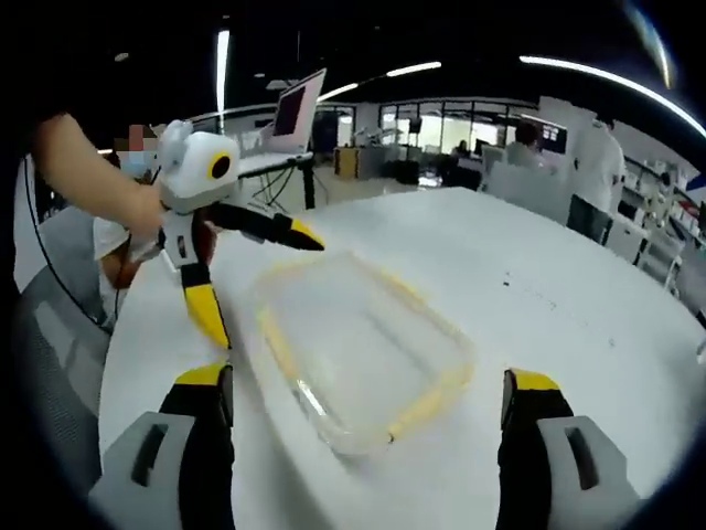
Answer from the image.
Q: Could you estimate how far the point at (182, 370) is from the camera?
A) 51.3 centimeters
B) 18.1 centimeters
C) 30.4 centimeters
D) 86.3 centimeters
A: B
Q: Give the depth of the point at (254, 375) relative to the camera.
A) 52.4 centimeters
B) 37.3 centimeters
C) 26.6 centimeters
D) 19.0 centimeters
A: D
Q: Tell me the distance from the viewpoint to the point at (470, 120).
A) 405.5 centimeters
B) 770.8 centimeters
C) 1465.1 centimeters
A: A
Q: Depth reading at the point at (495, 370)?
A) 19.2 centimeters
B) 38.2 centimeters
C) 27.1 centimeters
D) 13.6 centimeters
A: A
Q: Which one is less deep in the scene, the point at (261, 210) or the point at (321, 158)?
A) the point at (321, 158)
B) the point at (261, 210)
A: B
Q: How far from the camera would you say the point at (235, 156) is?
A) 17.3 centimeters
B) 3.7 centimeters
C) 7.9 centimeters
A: A
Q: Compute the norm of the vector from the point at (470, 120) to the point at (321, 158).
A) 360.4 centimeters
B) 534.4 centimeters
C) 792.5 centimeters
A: A
